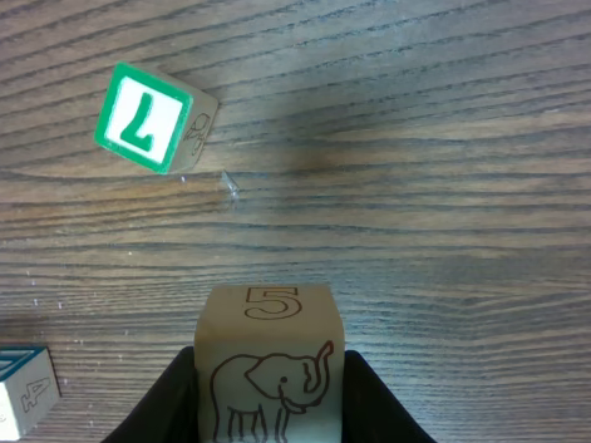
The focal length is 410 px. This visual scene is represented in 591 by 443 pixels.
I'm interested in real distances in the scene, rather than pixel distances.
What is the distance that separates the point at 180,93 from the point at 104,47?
5.6 cm

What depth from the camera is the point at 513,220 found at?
0.163 m

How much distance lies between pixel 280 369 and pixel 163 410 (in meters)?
0.024

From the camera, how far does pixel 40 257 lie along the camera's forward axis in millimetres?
189

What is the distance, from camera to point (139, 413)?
0.214ft

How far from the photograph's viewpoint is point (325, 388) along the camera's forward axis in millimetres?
83

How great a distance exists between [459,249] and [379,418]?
0.119 metres

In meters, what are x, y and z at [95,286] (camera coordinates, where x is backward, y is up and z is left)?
(-0.190, -0.031, 0.095)

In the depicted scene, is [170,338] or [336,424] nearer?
[336,424]

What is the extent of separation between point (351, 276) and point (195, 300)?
0.072m

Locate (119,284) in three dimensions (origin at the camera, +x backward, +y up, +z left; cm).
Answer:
(-18.8, -2.9, 8.2)

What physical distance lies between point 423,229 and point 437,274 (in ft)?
0.068

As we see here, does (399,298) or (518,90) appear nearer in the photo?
(518,90)

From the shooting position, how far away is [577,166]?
0.512ft

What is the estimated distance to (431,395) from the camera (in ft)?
0.610

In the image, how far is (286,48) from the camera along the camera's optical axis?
15.6 centimetres

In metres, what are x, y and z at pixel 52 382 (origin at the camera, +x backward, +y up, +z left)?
(-0.202, -0.082, 0.124)

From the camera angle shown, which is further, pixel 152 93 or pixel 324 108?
pixel 324 108

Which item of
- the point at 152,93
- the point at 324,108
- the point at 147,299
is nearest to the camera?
the point at 152,93

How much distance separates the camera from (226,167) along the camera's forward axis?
17.0 centimetres

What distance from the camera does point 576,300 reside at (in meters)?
0.168

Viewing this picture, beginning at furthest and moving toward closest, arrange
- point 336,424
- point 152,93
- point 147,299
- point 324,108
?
point 147,299, point 324,108, point 152,93, point 336,424

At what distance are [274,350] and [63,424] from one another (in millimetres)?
197
